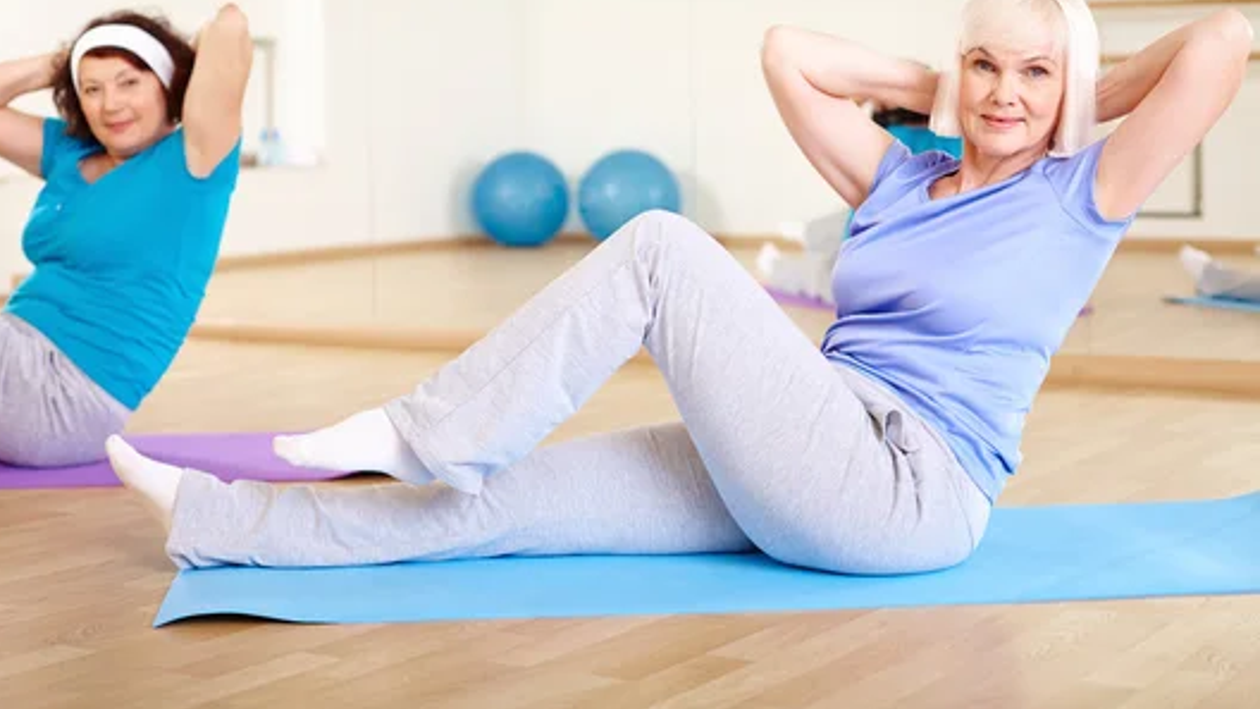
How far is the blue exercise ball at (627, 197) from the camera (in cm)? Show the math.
Edge pixels: (577, 209), (673, 173)
True size ≈ 29.6 cm
Size in pixels = √((673 - 577)² + (209 - 173)²) = 103 px
Focal length ≈ 1910 px
Depth = focal length · true size / size in pixels = 1910 · 29.6 / 103 = 548.9 cm
